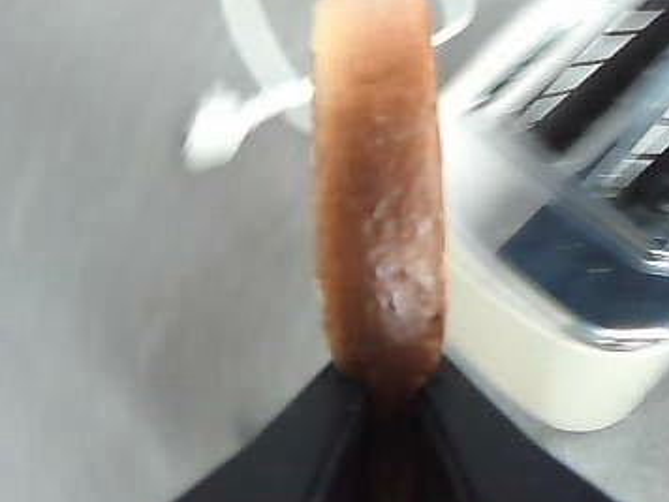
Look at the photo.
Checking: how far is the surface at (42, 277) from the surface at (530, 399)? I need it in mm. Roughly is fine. Approximately 331 mm
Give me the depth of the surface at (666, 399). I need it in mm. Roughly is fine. Approximately 501 mm
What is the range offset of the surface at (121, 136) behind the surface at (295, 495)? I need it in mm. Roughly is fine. Approximately 533 mm
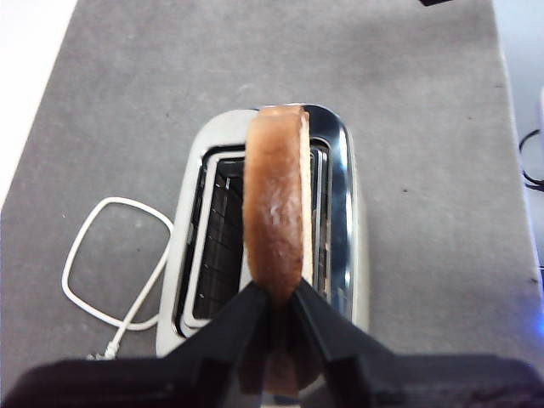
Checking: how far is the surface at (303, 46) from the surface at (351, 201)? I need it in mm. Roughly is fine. Approximately 403 mm
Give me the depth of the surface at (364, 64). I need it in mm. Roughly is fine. Approximately 572 mm
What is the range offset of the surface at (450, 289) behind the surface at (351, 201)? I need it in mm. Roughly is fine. Approximately 121 mm
